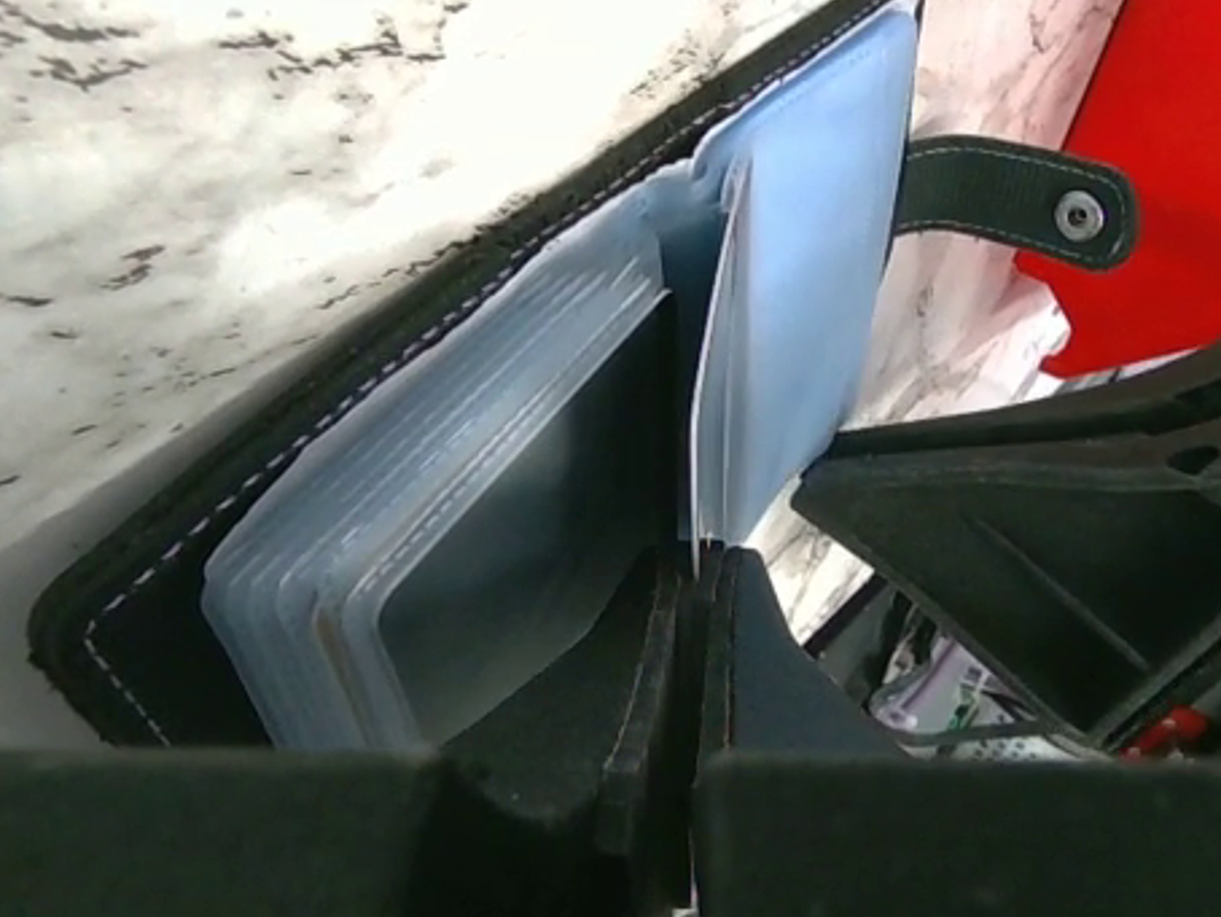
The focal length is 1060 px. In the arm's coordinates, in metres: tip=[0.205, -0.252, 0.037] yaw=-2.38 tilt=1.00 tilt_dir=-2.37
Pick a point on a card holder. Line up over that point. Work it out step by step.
Card holder: at (770, 181)
Going straight down, the gripper lands at: (641, 536)
Offset right in the picture ≈ 0.044 m
Offset up in the picture ≈ 0.033 m
Picture right, in the arm's axes = (cos(yaw), sin(yaw)) = (cos(-2.38), sin(-2.38)) = (-0.724, -0.690)
Picture up, in the arm's axes = (-sin(yaw), cos(yaw)) = (0.690, -0.724)
Move = offset right × picture right + offset up × picture up = 0.044 × (-0.724, -0.690) + 0.033 × (0.690, -0.724) = (-0.009, -0.054) m
Target = tip + move = (0.205, -0.252) + (-0.009, -0.054) = (0.196, -0.306) m
Distance to move = √((-0.009)² + (-0.054)²) = 0.055 m
Lined up before moving (within 0.02 m)? 0.055 ≥ 0.02, so no
